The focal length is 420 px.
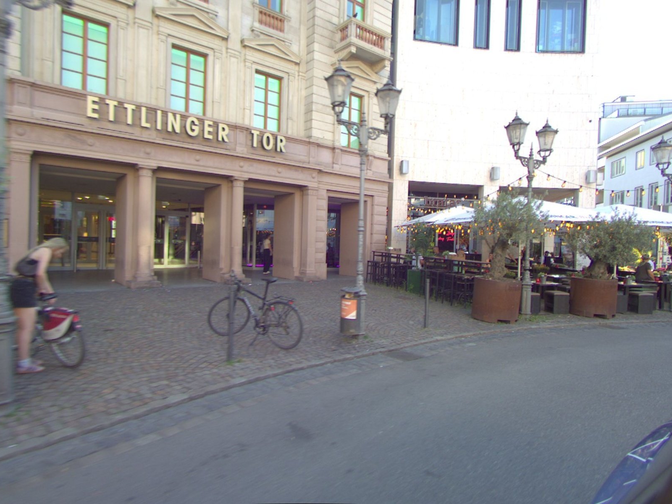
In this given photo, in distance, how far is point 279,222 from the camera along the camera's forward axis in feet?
52.3

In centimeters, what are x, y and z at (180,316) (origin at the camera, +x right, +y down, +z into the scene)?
(-300, 119, 784)

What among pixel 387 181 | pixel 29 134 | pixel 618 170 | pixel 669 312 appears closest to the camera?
pixel 29 134

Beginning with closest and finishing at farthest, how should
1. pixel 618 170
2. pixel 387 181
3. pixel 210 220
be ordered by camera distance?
1. pixel 210 220
2. pixel 387 181
3. pixel 618 170

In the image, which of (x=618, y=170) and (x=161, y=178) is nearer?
(x=161, y=178)

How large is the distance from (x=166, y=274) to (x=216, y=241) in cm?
275

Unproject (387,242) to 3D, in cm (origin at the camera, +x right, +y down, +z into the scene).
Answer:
(213, -37, 1777)

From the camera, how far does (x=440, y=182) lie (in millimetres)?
19750

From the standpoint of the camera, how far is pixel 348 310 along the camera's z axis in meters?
6.79

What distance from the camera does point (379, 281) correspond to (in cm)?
1530

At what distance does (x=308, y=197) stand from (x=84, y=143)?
23.7 feet

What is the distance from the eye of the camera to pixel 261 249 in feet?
57.6

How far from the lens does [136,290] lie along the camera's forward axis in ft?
34.6

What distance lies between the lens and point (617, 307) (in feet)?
34.2

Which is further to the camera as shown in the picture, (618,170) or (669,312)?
(618,170)

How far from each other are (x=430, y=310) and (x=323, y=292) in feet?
10.9

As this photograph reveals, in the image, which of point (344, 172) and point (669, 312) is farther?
point (344, 172)

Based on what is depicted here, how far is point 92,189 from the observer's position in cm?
1519

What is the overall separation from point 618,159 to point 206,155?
44606mm

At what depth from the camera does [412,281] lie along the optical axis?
13517mm

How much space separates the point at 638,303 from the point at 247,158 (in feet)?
38.1

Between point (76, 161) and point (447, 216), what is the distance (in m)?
10.9

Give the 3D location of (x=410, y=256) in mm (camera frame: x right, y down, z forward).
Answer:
(2364, 147, 13620)
